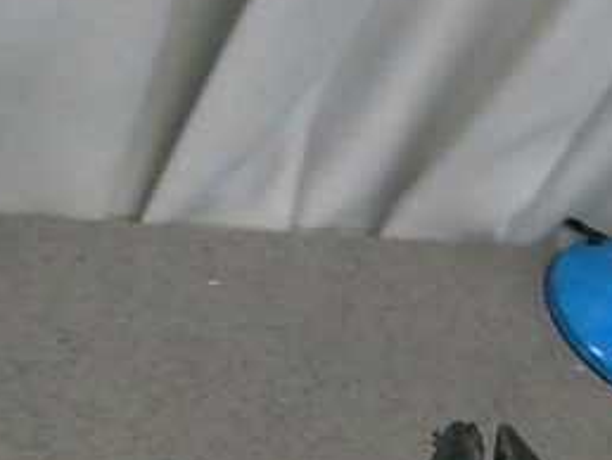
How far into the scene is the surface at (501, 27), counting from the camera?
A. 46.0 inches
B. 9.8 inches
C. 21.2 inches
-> C.
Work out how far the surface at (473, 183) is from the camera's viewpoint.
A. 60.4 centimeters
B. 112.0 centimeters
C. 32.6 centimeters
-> A.
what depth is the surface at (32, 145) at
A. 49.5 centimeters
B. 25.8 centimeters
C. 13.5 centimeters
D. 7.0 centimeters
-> A.
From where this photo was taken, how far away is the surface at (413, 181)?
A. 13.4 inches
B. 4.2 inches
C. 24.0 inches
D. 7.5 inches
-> C.
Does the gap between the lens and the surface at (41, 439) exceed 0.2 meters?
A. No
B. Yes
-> B.
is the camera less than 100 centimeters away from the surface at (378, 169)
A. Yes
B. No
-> A.
